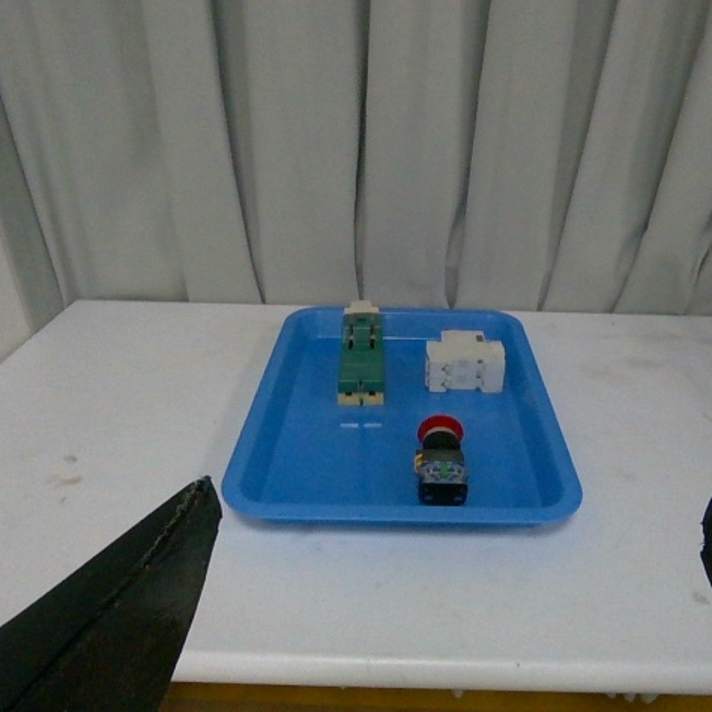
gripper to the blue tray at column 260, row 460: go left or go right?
left

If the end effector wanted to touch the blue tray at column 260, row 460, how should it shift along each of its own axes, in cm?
11.8 to the left, then 24.0 down, then 29.9 forward

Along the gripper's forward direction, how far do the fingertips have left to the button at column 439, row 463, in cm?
27.8

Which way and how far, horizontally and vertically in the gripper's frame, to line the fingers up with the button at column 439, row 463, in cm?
2.3 to the right, then 22.6 down

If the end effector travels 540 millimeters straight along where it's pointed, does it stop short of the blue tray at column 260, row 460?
nope

